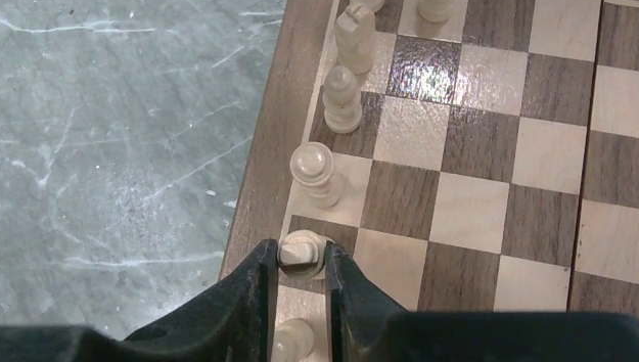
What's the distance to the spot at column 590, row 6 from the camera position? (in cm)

20.2 cm

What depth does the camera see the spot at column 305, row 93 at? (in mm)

206 mm

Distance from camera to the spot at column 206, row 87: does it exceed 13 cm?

yes

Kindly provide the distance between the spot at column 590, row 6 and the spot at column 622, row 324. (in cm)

21.6 cm

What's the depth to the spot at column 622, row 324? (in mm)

34 mm

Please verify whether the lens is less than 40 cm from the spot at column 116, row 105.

yes

